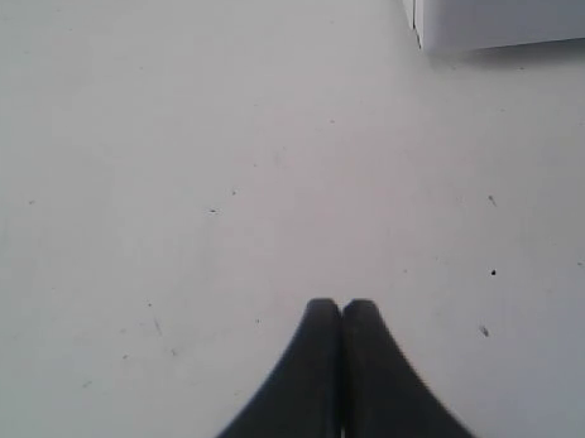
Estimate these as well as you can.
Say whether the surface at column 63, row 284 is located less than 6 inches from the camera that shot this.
No

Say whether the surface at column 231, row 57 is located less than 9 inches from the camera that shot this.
No

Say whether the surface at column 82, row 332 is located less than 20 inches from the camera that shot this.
Yes

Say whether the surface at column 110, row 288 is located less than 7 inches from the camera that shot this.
No

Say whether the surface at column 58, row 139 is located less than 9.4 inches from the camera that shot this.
No

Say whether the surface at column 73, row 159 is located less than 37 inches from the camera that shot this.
Yes

